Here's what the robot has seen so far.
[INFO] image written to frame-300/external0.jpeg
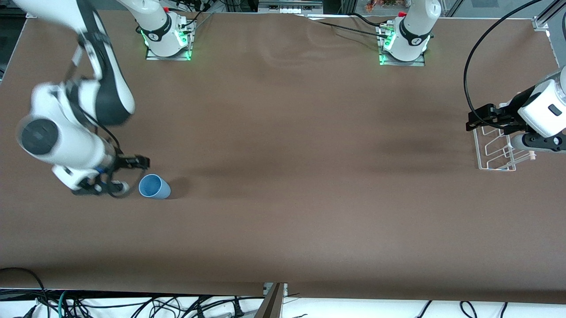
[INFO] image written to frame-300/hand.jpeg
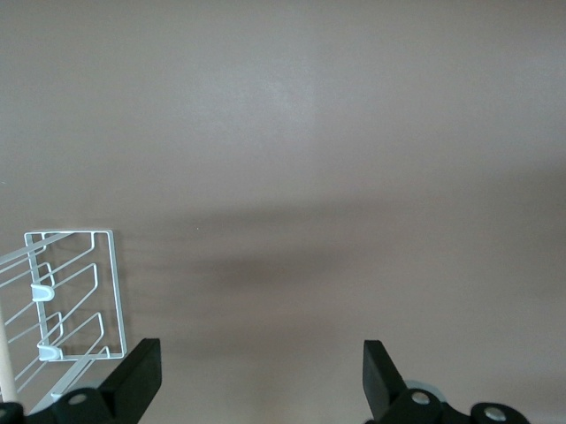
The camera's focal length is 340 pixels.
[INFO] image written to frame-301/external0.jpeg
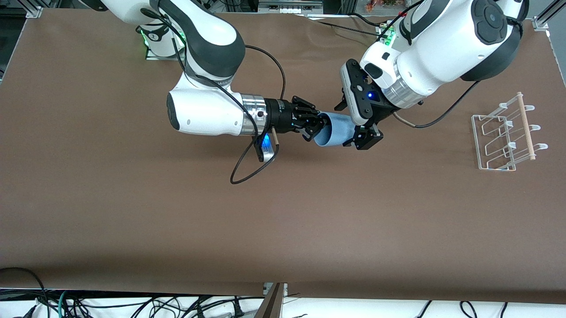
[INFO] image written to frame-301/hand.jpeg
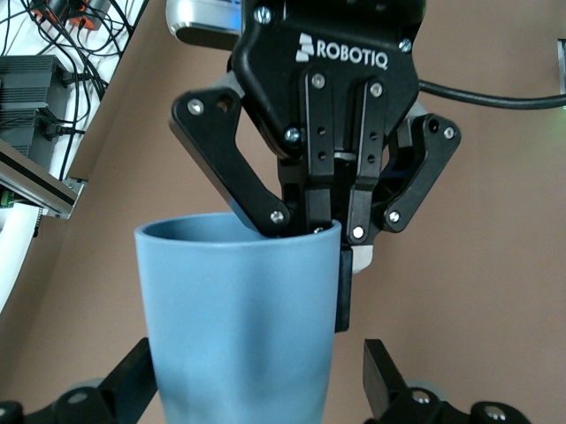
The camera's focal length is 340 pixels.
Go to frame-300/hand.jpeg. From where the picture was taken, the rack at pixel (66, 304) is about 57.8 centimetres away.
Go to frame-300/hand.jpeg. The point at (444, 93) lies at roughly 52.7 centimetres from the camera.
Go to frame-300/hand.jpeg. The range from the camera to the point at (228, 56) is 50.4 centimetres.
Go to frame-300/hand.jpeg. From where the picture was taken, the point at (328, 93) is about 52.1 centimetres away.
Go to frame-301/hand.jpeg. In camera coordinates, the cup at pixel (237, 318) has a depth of 11.3 centimetres.
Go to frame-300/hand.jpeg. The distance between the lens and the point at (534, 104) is 53.6 centimetres.
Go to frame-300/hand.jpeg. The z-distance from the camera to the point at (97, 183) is 53.6 centimetres.
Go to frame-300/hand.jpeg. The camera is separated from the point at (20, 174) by 52.8 centimetres.
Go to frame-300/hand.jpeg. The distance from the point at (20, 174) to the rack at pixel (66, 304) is 22.6 centimetres.
